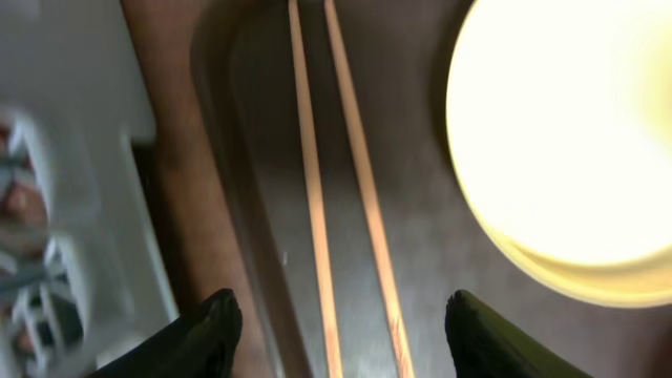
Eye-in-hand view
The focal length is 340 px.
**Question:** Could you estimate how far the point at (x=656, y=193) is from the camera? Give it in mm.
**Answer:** About 183 mm.

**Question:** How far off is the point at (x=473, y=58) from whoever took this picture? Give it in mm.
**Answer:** The point at (x=473, y=58) sits about 169 mm away.

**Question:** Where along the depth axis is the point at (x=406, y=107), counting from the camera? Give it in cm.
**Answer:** Estimated at 17.6 cm.

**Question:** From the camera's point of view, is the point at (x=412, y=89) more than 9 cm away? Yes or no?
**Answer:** Yes.

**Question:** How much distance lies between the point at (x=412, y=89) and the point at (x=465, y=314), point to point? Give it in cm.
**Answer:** Straight line: 12.4 cm.

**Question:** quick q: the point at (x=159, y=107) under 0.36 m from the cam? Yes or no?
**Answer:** Yes.

